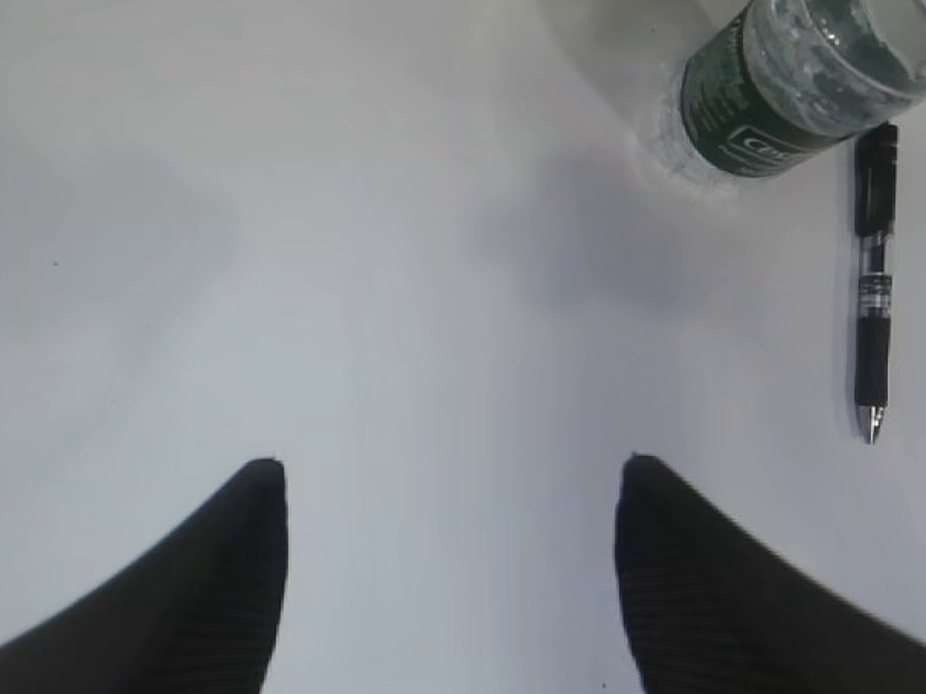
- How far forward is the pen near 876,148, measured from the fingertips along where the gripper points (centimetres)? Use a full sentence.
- Counting only the direction the gripper points, the pen near 876,148 is ahead of the jaw tips by 23.4 centimetres.
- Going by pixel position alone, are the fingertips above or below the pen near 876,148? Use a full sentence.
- In the photo, the fingertips are below the pen near 876,148.
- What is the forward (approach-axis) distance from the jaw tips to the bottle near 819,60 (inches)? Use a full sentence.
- The along-axis distance from the fingertips to the bottle near 819,60 works out to 5.4 inches.
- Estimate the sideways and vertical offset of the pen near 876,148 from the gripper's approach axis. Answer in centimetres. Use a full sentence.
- In the gripper's frame, pointing the fingers straight at the pen near 876,148 calls for a shift of 18.7 centimetres to the right and 2.2 centimetres up.
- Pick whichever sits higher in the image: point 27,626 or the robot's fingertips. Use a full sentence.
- The robot's fingertips are higher in the image.
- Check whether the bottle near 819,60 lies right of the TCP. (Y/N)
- Y
